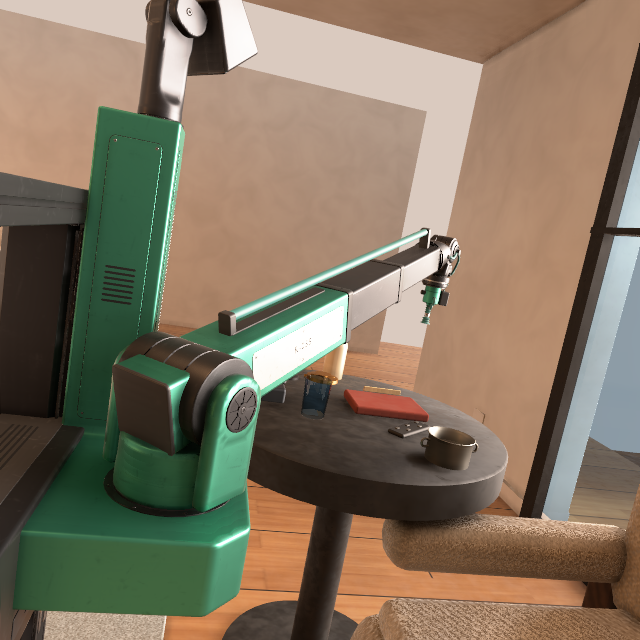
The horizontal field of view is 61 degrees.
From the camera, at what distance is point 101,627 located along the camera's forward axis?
5.343 feet

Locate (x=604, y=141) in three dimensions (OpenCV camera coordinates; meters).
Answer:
(1.431, -0.898, 2.752)

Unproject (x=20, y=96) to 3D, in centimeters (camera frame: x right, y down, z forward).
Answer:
(-299.2, -223.3, 546.8)

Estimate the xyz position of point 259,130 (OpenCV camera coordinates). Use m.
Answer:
(-0.653, -2.046, 5.910)

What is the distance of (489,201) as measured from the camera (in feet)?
12.673

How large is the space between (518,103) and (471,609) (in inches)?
134.00

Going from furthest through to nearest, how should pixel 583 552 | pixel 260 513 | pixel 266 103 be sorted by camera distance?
pixel 266 103, pixel 260 513, pixel 583 552

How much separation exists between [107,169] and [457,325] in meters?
3.578

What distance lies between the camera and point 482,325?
12.118 ft

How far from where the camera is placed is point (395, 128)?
6.152 meters

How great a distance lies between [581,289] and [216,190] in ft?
13.913

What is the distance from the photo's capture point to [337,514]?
5.005 ft

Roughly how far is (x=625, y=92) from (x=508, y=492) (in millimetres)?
2149

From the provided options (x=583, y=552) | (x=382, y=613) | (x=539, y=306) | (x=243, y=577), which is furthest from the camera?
(x=539, y=306)

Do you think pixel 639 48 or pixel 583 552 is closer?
pixel 583 552

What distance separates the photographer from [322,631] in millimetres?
1589

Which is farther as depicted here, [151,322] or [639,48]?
[639,48]

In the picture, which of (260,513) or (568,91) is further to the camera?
(568,91)

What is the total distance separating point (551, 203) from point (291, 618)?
2.540m

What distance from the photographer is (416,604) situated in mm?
1137

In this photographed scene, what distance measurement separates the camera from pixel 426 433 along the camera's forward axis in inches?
57.75

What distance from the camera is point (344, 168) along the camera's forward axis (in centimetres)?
613.6

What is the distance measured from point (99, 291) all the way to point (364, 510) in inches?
27.37
